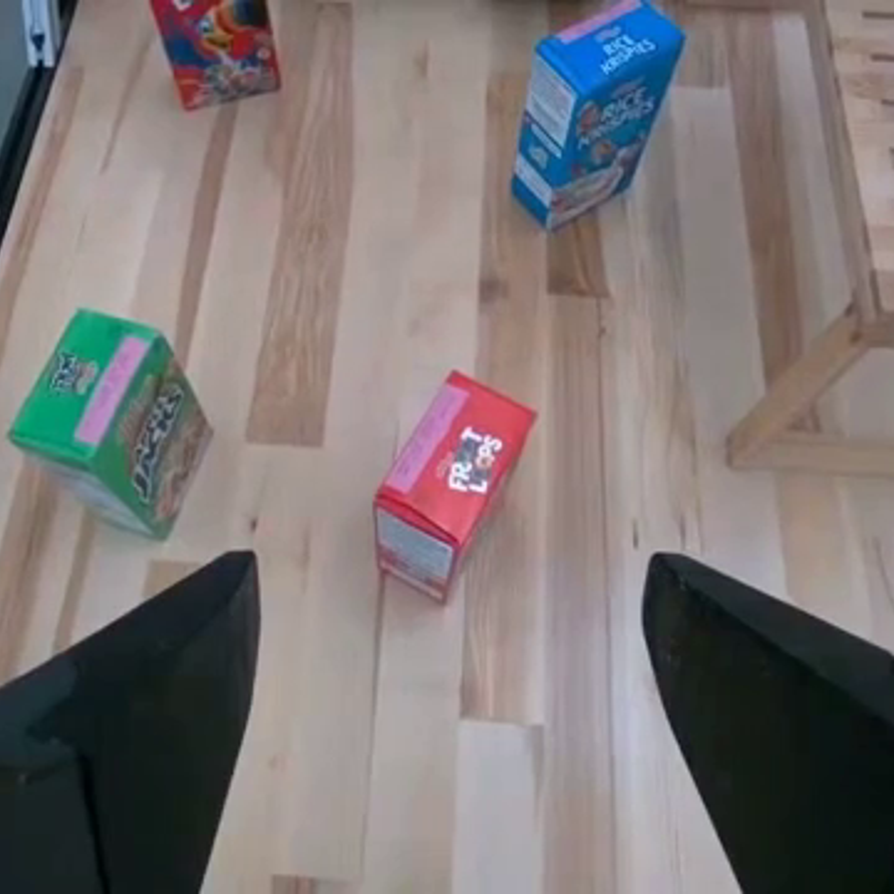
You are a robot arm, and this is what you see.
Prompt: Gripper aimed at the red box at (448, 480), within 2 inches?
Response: no

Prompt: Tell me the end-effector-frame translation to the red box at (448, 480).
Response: right 0.7 inches, down 2.9 inches, forward 8.6 inches

